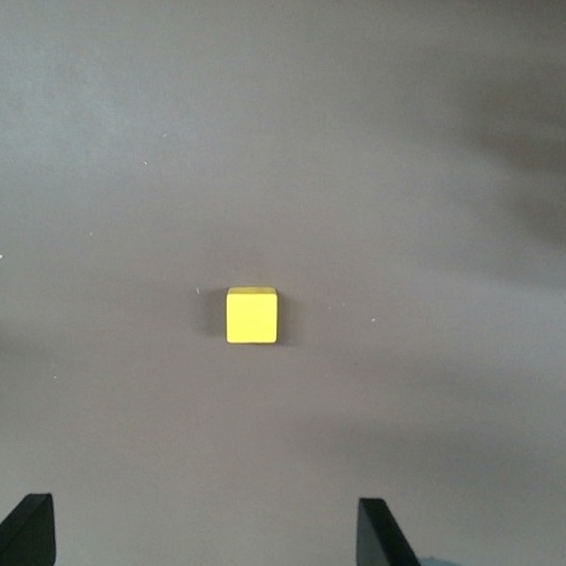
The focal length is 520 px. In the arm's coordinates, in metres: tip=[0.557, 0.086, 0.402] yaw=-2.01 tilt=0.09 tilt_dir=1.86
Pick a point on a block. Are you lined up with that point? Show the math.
Block: pixel (252, 315)
Where the gripper would land: (254, 319)
Offset right in the picture ≈ -0.001 m
Offset up in the picture ≈ 0.004 m
Picture right, in the arm's axes = (cos(yaw), sin(yaw)) = (cos(-2.01), sin(-2.01)) = (-0.425, -0.905)
Picture up, in the arm's axes = (-sin(yaw), cos(yaw)) = (0.905, -0.425)
Move = offset right × picture right + offset up × picture up = -0.001 × (-0.425, -0.905) + 0.004 × (0.905, -0.425) = (0.004, -0.001) m
New position = tip + move = (0.557, 0.086) + (0.004, -0.001) = (0.561, 0.085) m
Length of the move = √(0.004² + (-0.001)²) = 0.004 m
Lined up (within 0.02 m)? 0.004 < 0.02, so yes
